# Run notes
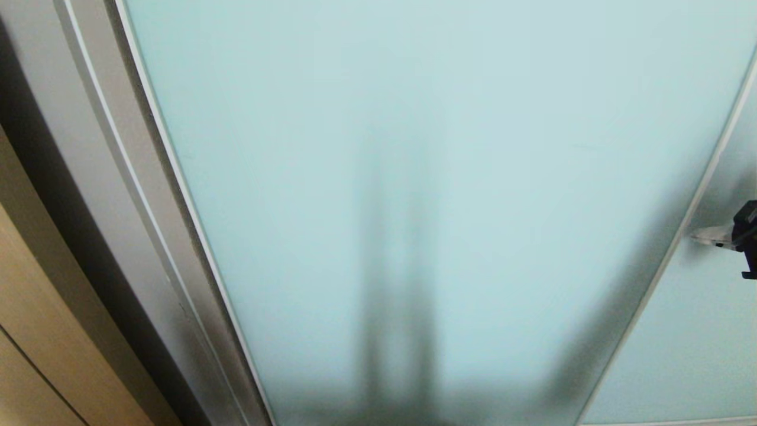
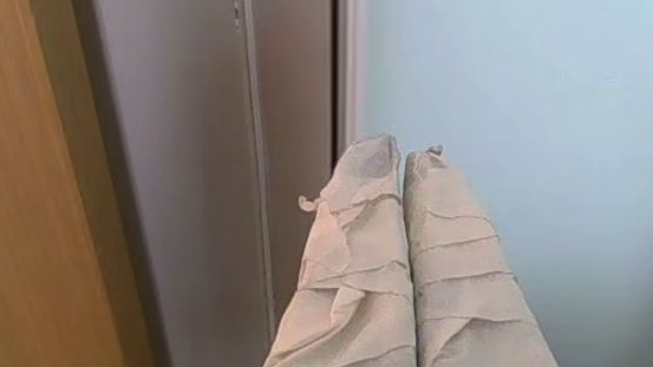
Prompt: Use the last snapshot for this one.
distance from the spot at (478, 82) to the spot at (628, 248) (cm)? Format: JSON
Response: {"value_cm": 18.2}

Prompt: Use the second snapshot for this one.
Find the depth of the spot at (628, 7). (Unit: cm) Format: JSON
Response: {"value_cm": 45.8}

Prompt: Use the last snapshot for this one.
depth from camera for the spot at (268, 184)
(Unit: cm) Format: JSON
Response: {"value_cm": 54.0}

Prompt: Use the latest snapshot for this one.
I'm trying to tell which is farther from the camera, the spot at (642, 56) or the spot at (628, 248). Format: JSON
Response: {"value": "spot at (628, 248)"}

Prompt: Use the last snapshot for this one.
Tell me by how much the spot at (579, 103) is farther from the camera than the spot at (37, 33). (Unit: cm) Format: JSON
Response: {"value_cm": 12.9}

